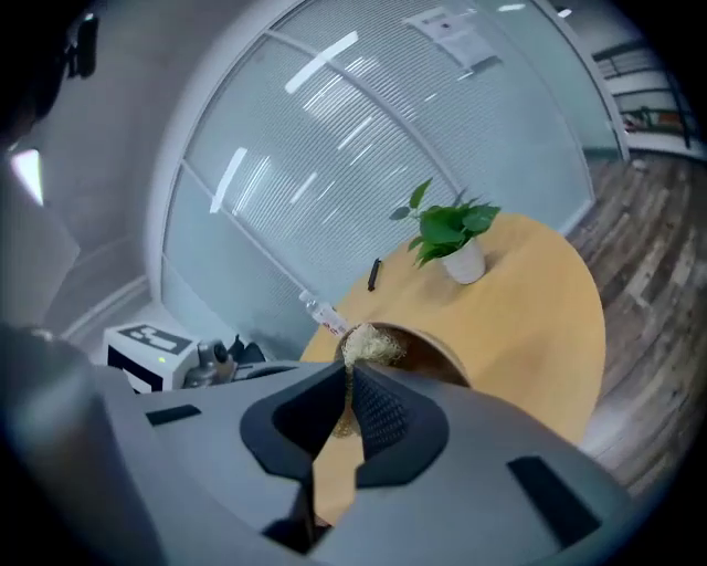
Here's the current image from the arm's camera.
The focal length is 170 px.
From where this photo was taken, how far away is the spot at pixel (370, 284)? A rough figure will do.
0.72 metres
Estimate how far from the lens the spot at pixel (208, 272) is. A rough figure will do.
1.27 metres
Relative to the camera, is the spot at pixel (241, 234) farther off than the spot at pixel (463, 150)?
Yes
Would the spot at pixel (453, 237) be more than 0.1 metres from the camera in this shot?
Yes
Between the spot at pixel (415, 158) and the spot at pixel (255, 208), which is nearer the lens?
The spot at pixel (415, 158)
